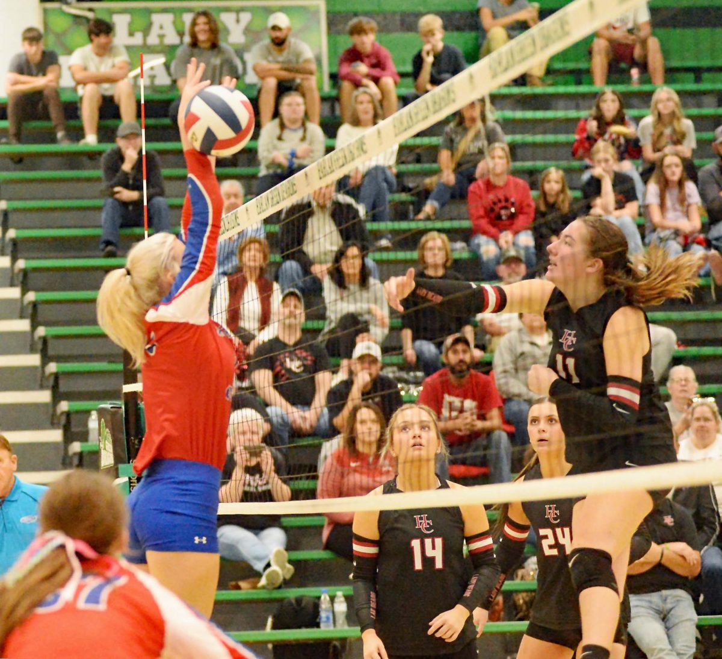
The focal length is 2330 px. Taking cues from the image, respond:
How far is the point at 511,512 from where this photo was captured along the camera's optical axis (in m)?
11.4

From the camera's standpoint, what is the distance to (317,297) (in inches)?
757

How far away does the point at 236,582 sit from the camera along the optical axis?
16.6 m

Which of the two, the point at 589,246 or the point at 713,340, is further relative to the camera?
the point at 713,340

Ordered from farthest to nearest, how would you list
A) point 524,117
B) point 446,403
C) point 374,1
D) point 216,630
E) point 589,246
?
point 374,1 → point 524,117 → point 446,403 → point 589,246 → point 216,630

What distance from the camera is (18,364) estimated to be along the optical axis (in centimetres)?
2147

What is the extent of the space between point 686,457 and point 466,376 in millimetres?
2254

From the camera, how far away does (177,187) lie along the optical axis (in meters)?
25.0

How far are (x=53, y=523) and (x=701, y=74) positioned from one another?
74.4 feet

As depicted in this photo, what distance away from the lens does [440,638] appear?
10.5 metres

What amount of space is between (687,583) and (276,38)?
1246 centimetres

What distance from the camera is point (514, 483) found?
8.58 metres

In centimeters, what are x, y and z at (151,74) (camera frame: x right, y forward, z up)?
(-252, 2803, 306)

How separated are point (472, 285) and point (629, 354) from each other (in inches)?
46.1

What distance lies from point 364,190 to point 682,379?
3830mm

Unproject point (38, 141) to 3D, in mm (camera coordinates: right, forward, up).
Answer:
(-3595, 25969, 2091)

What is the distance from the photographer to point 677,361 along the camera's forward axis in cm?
2008

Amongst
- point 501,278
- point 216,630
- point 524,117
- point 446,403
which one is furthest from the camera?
point 524,117

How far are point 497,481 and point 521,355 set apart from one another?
2833 millimetres

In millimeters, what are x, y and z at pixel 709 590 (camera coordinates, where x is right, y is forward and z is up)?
(2379, 15906, -1783)

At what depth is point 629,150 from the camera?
2334 cm

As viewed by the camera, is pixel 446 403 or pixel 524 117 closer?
pixel 446 403

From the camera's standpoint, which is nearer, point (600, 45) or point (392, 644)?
point (392, 644)
